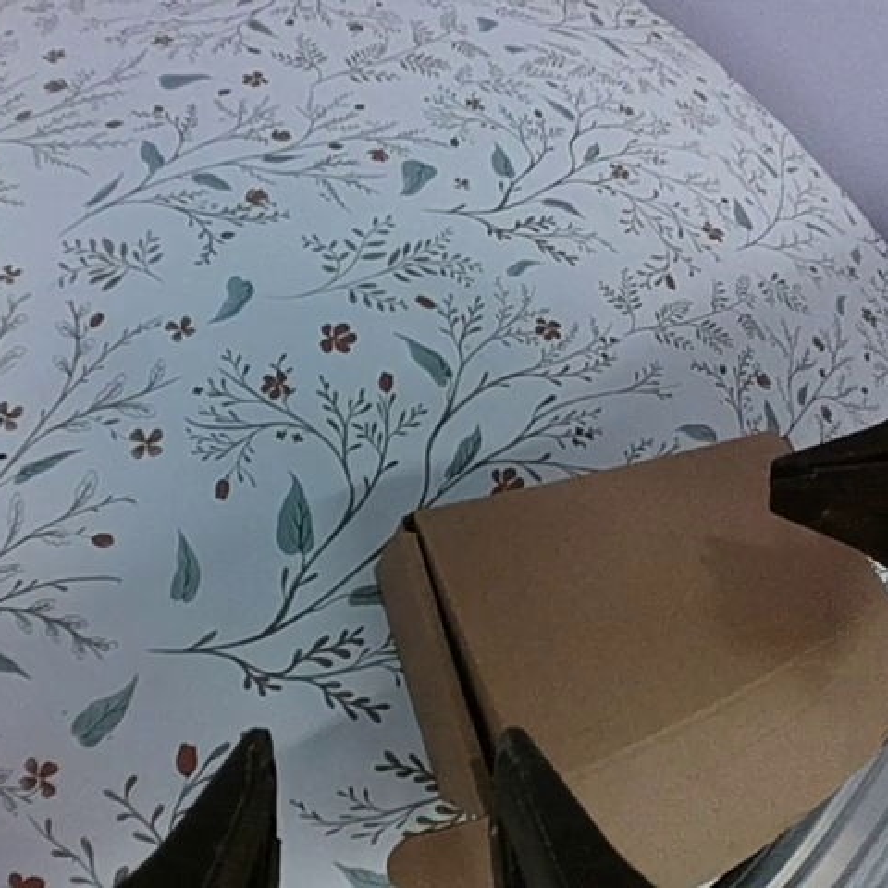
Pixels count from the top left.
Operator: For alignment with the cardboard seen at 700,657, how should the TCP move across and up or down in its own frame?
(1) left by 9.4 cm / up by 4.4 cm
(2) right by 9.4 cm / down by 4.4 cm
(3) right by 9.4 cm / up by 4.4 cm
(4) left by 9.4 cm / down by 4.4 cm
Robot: (2)
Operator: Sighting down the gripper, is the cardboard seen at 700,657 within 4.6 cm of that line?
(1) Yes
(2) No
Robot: (2)
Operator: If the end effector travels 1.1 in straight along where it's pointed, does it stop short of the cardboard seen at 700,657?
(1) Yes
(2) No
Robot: (1)
